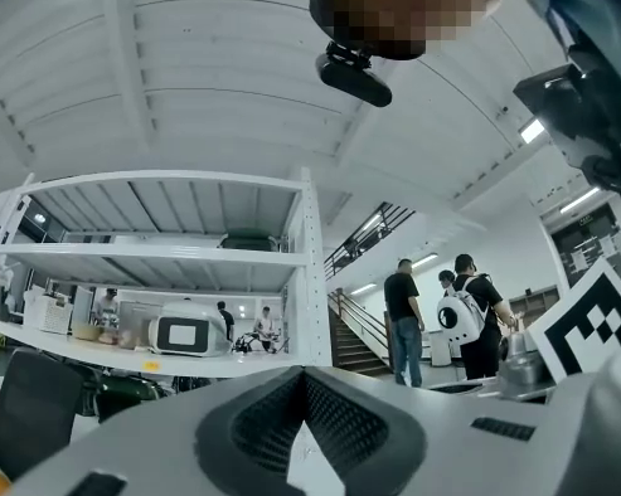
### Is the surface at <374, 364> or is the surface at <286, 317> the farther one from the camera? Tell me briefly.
It would be the surface at <374, 364>.

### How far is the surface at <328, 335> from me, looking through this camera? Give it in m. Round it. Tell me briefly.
Roughly 0.7 m.

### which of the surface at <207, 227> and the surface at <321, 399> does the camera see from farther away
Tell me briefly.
The surface at <207, 227>.

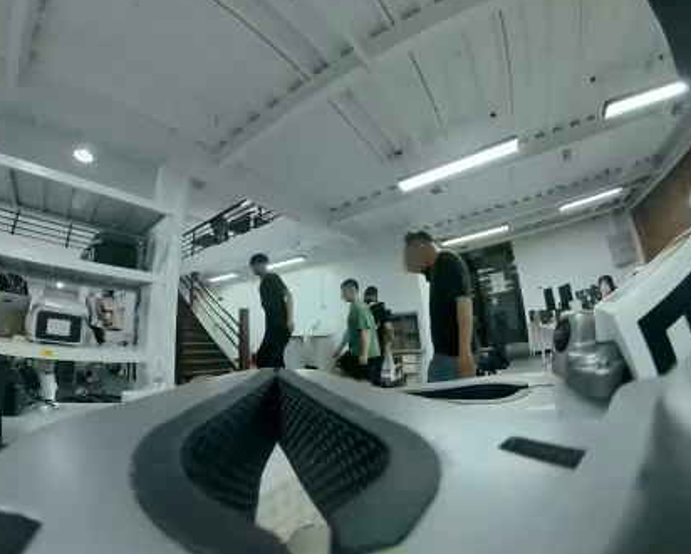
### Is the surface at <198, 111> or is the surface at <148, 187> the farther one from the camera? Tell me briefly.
It would be the surface at <148, 187>.

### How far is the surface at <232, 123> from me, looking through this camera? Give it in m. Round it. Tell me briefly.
Roughly 1.8 m.

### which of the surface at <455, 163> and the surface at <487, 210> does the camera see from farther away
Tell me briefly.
The surface at <487, 210>.

